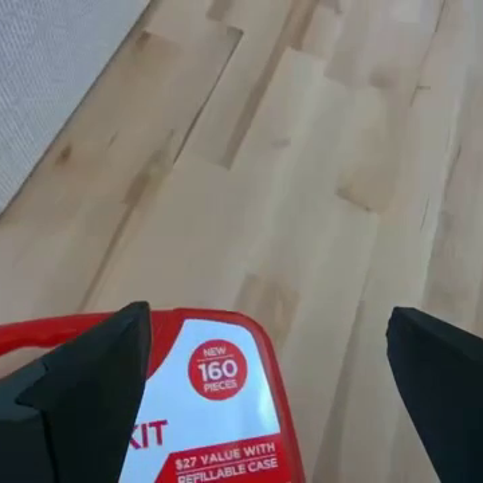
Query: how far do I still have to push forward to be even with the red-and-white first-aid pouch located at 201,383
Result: 92 mm
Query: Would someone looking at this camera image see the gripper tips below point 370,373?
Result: no
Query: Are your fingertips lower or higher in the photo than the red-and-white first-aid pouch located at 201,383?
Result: higher
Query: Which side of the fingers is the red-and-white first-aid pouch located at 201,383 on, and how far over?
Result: left 25 mm
